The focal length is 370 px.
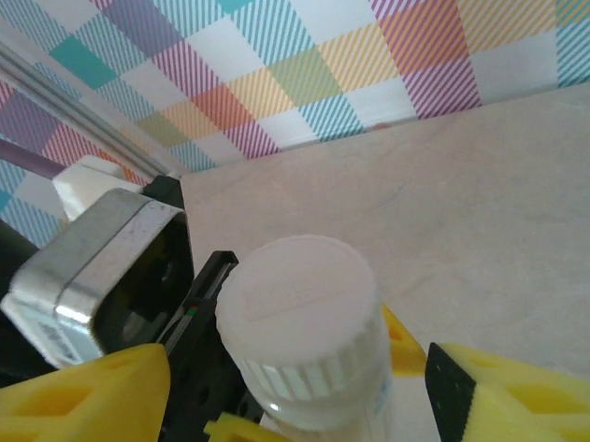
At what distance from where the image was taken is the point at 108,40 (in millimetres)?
569

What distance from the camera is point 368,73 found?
51.5 cm

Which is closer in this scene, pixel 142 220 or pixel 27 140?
pixel 142 220

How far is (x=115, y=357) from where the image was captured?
7.8 cm

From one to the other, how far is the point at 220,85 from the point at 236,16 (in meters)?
0.134

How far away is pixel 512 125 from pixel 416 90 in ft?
0.441

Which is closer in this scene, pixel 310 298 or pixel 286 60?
pixel 310 298

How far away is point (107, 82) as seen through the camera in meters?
0.655

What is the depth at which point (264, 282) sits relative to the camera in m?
0.095

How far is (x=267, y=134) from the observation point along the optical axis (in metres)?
0.680

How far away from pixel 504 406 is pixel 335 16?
48.5 centimetres

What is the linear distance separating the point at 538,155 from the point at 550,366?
0.237m

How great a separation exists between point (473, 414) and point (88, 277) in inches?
3.42

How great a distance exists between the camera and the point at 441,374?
0.282 ft

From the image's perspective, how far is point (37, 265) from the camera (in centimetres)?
8.3

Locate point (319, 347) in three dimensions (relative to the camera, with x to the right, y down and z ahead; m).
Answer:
(0.005, 0.027, 0.078)

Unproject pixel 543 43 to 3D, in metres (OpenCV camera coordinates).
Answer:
(0.288, -0.205, 0.425)

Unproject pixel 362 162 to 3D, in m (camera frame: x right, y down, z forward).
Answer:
(0.105, -0.092, 0.574)

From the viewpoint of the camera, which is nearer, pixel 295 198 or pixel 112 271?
pixel 112 271

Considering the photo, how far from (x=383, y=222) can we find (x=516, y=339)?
207 mm

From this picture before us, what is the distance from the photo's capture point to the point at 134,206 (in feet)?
0.319

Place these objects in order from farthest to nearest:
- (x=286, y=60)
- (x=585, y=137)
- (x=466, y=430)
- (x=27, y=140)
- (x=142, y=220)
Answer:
(x=27, y=140)
(x=286, y=60)
(x=585, y=137)
(x=142, y=220)
(x=466, y=430)

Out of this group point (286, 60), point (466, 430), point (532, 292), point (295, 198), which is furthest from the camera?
point (295, 198)
